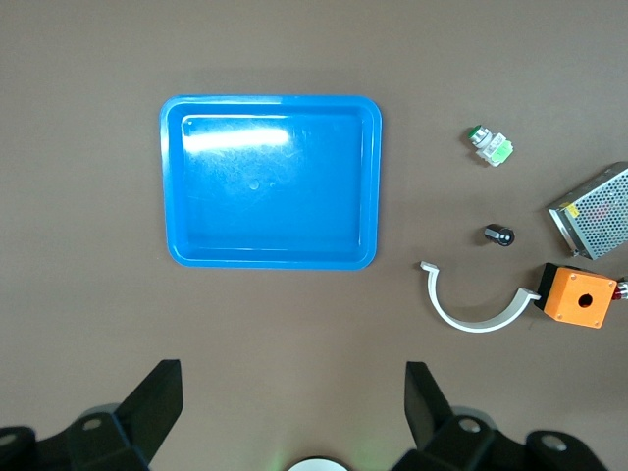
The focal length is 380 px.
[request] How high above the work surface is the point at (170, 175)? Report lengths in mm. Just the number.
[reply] 29
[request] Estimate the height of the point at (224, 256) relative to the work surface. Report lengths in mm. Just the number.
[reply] 17
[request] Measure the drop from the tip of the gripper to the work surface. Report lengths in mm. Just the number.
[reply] 464
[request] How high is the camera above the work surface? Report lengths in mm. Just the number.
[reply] 612
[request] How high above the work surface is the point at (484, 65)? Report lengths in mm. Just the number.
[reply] 0
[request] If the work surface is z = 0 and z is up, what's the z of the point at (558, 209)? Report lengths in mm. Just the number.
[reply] 25
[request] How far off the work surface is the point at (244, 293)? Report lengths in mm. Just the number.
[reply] 0
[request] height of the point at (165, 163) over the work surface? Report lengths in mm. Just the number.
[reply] 30
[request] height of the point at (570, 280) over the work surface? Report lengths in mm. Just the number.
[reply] 57
